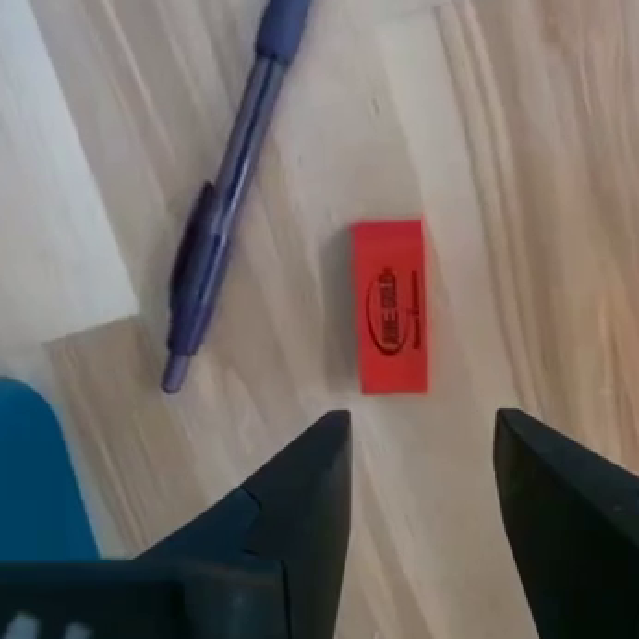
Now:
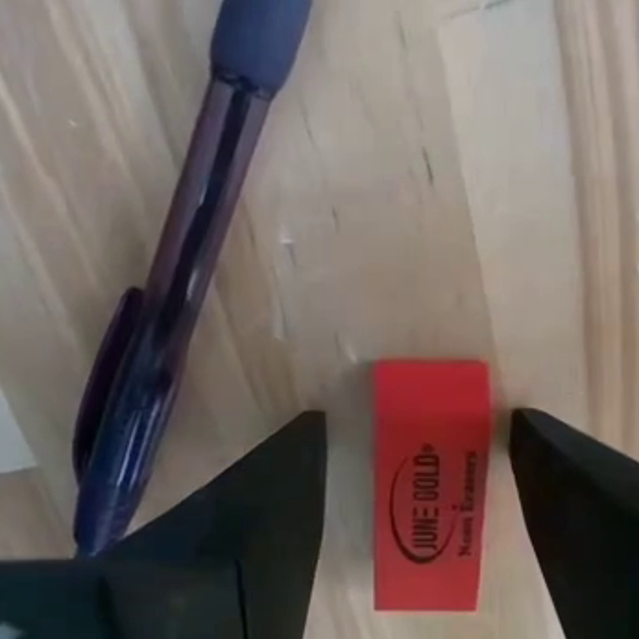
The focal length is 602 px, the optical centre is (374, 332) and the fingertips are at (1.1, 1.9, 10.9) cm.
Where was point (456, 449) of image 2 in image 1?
[405, 270]
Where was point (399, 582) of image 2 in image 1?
[377, 370]
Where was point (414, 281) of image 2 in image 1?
[373, 174]
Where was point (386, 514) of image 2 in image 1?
[365, 319]
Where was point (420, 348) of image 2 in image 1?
[379, 214]
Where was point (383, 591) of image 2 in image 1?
[366, 379]
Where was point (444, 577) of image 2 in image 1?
[405, 365]
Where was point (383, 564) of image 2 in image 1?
[365, 357]
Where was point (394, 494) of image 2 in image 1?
[369, 304]
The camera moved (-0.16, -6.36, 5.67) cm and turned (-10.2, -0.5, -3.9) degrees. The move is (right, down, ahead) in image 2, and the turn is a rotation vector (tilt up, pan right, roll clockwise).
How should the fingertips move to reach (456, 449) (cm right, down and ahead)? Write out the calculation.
In image 1: (405, 270)
Lens distortion: small
Corrected for the turn = (405, 270) rotated by (10.2, 0.5, 3.9) degrees = (419, 161)
Disparity in y = 161 - 449 = -288 px
Pixels from centre = 161 - 332 = -171 px
Depth = (focal length × move down - pixels from centre × move ahead) / disparity = (602 × (-6.36) - (-171) × 5.67) / (-288) = (-3828.72 - (-969.57)) / (-288) = -2859.15 / (-288) = 9.9 cm
Right of the camera = (x - centre x) × depth / focal length = (456 - 374) × 9.9 / 602 = 1.3 cm
Down from the camera = (y - centre y) × depth / focal length = (449 - 332) × 9.9 / 602 = 1.9 cm
From the fingertips = (right, down, depth) - fingertips = (1.3, 1.9, 9.9) - (1.1, 1.9, 10.9) = (0.2, 0.0, -1.0) cm
Is that point where the fingertips would close? yes
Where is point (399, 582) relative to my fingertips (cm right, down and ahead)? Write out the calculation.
In image 1: (377, 370)
Lens distortion: small
Corrected for the turn = (377, 370) rotated by (10.2, 0.5, 3.9) degrees = (383, 263)
Disparity in y = 263 - 582 = -319 px
Pixels from centre = 263 - 332 = -69 px
Depth = (focal length × move down - pixels from centre × move ahead) / disparity = (602 × (-6.36) - (-69) × 5.67) / (-319) = (-3828.72 - (-391.23)) / (-319) = -3437.49 / (-319) = 10.8 cm
Right of the camera = (x - centre x) × depth / focal length = (399 - 374) × 10.8 / 602 = 0.4 cm
Down from the camera = (y - centre y) × depth / focal length = (582 - 332) × 10.8 / 602 = 4.5 cm
From the fingertips = (right, down, depth) - fingertips = (0.4, 4.5, 10.8) - (1.1, 1.9, 10.9) = (-0.7, 2.6, -0.1) cm
Is that point where the fingertips would close? no
